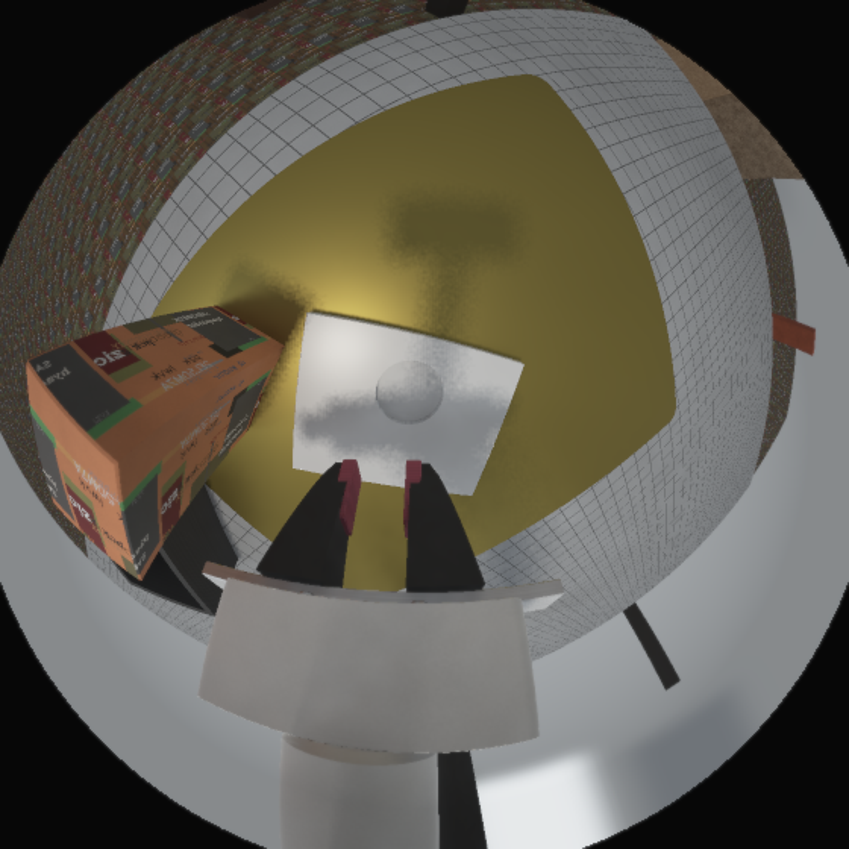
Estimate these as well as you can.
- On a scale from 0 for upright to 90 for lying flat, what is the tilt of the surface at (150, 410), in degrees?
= 0
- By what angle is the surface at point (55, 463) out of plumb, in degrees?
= 90
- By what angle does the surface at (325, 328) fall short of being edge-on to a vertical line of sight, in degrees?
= 90
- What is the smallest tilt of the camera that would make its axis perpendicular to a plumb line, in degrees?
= 63
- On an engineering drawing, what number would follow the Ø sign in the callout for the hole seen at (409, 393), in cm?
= 4
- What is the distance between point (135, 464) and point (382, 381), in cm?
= 13
